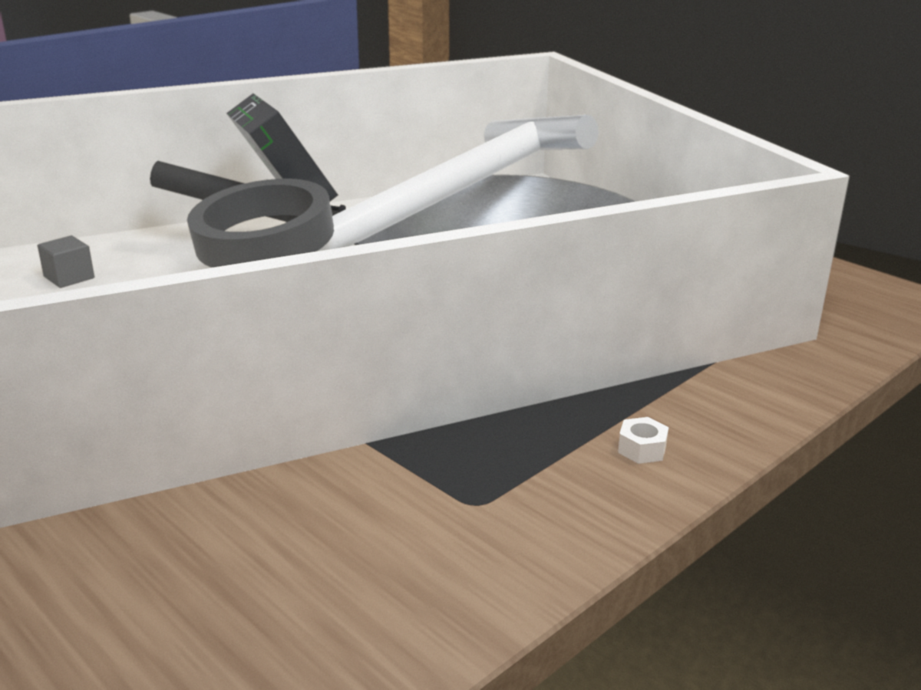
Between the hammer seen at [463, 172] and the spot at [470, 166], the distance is 0.4 inches.
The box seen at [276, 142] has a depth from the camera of 28.9 inches.
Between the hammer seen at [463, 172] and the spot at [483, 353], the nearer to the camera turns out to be the spot at [483, 353].
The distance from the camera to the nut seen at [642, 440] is 22.3 inches.
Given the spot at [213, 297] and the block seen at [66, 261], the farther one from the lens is the block seen at [66, 261].
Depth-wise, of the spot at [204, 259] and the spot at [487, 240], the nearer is the spot at [487, 240].
